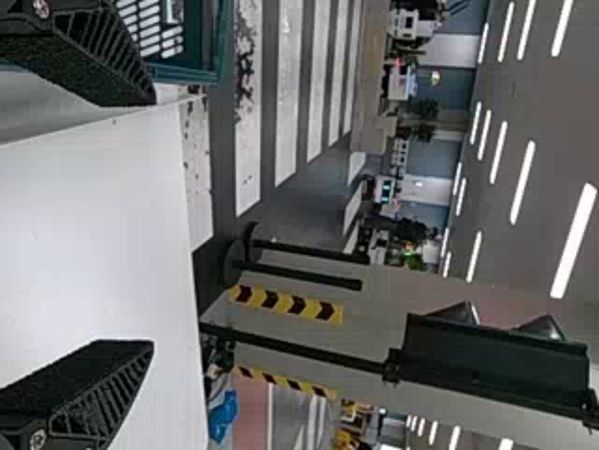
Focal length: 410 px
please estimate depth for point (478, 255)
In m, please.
8.38 m
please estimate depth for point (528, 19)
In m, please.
7.29 m
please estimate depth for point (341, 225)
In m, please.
7.11 m
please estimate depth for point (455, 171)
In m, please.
14.47 m
